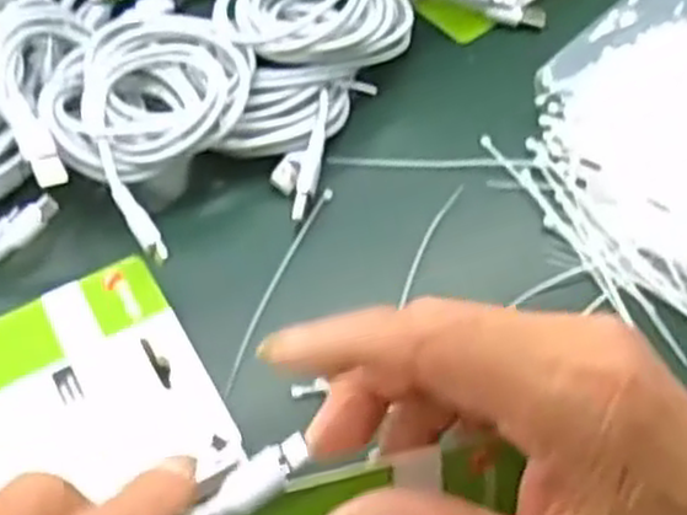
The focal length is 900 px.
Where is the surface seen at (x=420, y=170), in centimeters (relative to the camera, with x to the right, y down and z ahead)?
(3.8, -4.3, 43.9)

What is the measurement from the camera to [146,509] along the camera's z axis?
0.230 m

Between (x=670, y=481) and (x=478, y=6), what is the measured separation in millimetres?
324

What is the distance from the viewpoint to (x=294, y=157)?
431 millimetres

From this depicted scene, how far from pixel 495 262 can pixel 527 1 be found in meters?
0.168

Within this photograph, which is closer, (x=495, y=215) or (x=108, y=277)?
(x=108, y=277)

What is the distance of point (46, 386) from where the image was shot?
35.2cm

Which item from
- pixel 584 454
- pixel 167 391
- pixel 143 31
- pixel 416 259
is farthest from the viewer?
pixel 143 31

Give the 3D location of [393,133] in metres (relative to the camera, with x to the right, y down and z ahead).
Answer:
(0.025, -0.063, 0.453)

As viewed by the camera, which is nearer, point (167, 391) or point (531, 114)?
point (167, 391)

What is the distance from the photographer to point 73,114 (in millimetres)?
415

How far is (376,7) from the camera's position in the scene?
0.450 m

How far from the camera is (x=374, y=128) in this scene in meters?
0.453

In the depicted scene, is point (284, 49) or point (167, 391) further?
point (284, 49)

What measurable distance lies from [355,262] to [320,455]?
16.0 centimetres

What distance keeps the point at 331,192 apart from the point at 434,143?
0.060 m

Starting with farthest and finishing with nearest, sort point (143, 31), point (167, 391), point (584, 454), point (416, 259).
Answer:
1. point (143, 31)
2. point (416, 259)
3. point (167, 391)
4. point (584, 454)

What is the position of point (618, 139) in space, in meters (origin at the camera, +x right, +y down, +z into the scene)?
(0.131, -0.056, 0.431)

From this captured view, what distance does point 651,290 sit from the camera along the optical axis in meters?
0.395

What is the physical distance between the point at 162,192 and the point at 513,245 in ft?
0.591

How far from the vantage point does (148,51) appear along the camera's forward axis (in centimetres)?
43.9

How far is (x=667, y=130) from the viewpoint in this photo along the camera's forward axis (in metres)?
0.430

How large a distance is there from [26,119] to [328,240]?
0.147 m
